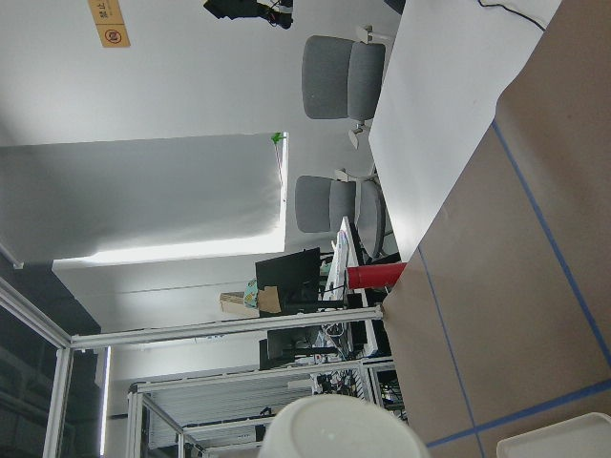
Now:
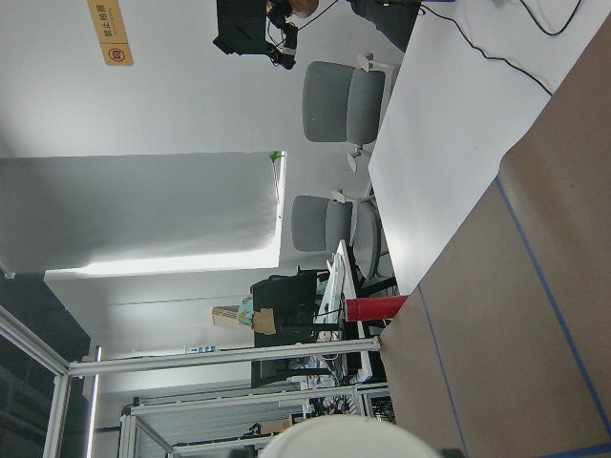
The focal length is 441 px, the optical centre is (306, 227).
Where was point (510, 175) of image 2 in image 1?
[506, 115]
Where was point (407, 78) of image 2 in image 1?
[404, 40]
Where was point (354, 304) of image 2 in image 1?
[355, 272]
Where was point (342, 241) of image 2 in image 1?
[345, 218]
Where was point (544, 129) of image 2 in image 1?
[540, 61]
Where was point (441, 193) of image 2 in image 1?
[441, 154]
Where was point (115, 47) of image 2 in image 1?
[112, 28]
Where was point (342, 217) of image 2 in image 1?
[345, 196]
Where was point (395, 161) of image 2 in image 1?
[395, 128]
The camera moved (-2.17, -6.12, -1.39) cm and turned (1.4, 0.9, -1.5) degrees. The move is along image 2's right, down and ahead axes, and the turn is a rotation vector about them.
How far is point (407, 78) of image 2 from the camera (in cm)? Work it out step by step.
Match in image 1: (404, 40)
Lens distortion: small
Without the rotation = (404, 40) rotated by (-1.4, -0.9, 1.5) degrees = (400, 56)
Disparity in y = 56 - 78 = -22 px
Pixels from centre = 56 - 227 = -171 px
Depth = (focal length * move down - pixels from centre * move ahead) / disparity = (441 * (-6.12) - (-171) * (-1.39)) / (-22) = (-2698.92 - 237.69) / (-22) = -2936.61 / (-22) = 133.5 cm
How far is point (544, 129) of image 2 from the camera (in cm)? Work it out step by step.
Match in image 1: (540, 61)
Lens distortion: small
Without the rotation = (540, 61) rotated by (-1.4, -0.9, 1.5) degrees = (533, 80)
Disparity in y = 80 - 129 = -49 px
Pixels from centre = 80 - 227 = -147 px
Depth = (focal length * move down - pixels from centre * move ahead) / disparity = (441 * (-6.12) - (-147) * (-1.39)) / (-49) = (-2698.92 - 204.33) / (-49) = -2903.25 / (-49) = 59.2 cm
